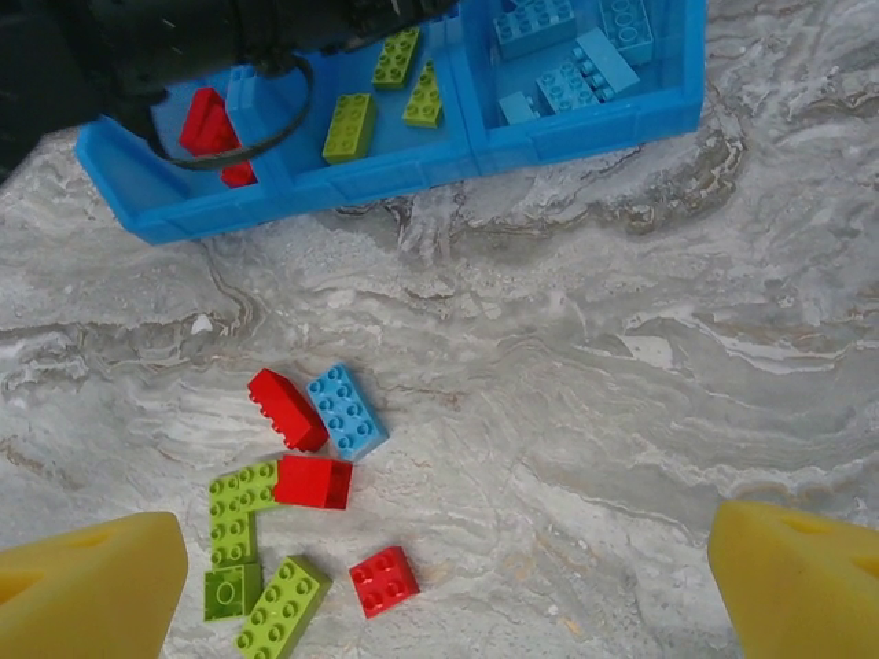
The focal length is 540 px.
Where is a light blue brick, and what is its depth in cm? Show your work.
Location: (349, 418)
Edges: (322, 375), (368, 451)
Apparent size = √((368 - 322)² + (451 - 375)²) = 89 px
Actual size ≈ 6.6 cm
Distance = focal length · actual size / apparent size = 540 · 6.6 / 89 = 40.0 cm
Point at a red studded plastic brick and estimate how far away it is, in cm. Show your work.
Location: (382, 580)
Edges: (357, 593), (410, 567)
Apparent size = √((410 - 357)² + (593 - 567)²) = 59 px
Actual size ≈ 3.6 cm
Distance = focal length · actual size / apparent size = 540 · 3.6 / 59 = 32.9 cm
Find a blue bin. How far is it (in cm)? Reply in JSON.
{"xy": [162, 202], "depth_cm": 48.6}
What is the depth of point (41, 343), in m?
0.51
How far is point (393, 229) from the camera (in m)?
0.44
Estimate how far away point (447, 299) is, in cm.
40.3
